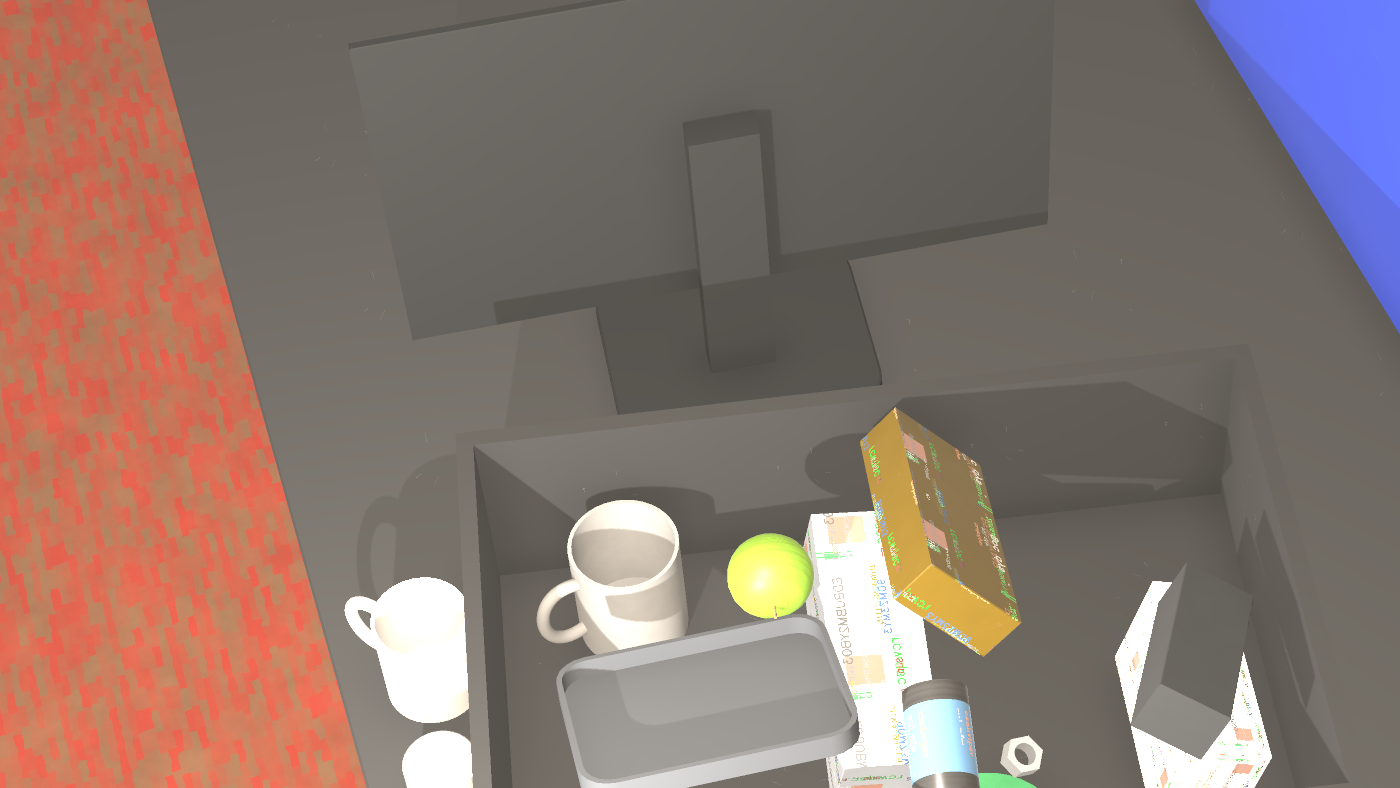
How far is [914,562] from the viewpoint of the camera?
209.9 centimetres

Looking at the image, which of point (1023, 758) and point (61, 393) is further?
point (61, 393)

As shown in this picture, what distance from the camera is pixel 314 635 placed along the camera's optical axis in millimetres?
3290

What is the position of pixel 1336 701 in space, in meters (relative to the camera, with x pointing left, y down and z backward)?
(-0.435, 0.210, -2.048)

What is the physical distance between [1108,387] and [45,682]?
1.478m

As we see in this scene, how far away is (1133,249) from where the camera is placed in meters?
2.546

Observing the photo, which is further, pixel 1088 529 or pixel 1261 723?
pixel 1088 529

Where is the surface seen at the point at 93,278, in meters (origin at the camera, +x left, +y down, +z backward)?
(0.738, -0.141, -3.650)

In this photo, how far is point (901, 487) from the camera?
216.7 centimetres

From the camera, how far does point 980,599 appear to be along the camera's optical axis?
2.102 metres

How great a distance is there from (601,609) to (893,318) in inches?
16.44

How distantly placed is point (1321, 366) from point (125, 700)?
56.34 inches

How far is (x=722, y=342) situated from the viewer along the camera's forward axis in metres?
2.451

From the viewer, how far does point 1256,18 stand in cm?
259.0

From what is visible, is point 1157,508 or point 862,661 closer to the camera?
point 862,661

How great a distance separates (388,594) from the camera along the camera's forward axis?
2262 millimetres

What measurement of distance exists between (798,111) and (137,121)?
1715 mm
